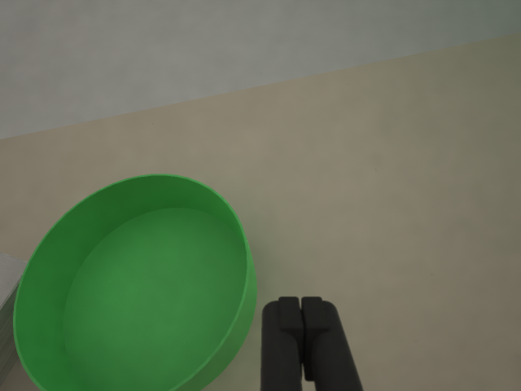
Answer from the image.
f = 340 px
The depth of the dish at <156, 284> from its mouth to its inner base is 4 centimetres.
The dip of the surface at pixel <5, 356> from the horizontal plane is 90°.
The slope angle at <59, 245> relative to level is 88°.
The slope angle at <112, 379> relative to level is 0°.
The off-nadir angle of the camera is 33°.
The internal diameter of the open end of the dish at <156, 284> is 12 centimetres.
